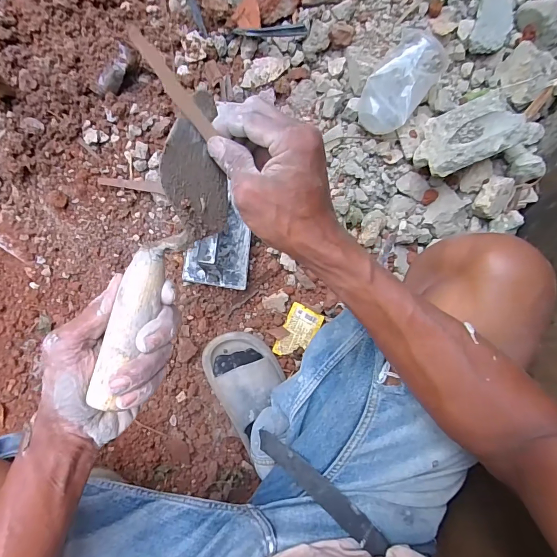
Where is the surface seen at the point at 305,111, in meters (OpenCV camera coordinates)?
(0.049, -0.308, 0.662)

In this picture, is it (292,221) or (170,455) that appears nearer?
(292,221)

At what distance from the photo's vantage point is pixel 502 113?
1.906 feet

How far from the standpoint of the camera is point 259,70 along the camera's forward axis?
64.8cm

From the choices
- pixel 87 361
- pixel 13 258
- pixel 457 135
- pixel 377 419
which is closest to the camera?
pixel 87 361

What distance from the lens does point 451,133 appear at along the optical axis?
22.65 inches

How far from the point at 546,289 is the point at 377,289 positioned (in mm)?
182

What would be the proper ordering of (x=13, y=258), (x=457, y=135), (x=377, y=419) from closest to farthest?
1. (x=377, y=419)
2. (x=457, y=135)
3. (x=13, y=258)

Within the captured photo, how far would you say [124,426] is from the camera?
304 millimetres

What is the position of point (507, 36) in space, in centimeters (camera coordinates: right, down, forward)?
(43.7, -46.1, 68.2)

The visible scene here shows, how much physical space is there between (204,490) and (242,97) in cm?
69.7

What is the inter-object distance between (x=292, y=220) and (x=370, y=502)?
314 mm

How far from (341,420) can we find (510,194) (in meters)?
0.502

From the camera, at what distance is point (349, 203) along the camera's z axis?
24.43 inches

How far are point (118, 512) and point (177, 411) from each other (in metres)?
0.237

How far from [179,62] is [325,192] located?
0.531 m

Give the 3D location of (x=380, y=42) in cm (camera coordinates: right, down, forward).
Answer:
(18.6, -42.9, 65.2)

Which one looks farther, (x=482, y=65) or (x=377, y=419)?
(x=482, y=65)

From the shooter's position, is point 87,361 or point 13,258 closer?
point 87,361

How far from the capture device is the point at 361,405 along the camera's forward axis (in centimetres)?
39.4

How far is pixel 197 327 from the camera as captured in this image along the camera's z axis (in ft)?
2.121

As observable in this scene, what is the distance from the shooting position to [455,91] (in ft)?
2.278

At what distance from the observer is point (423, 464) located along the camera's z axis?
378mm
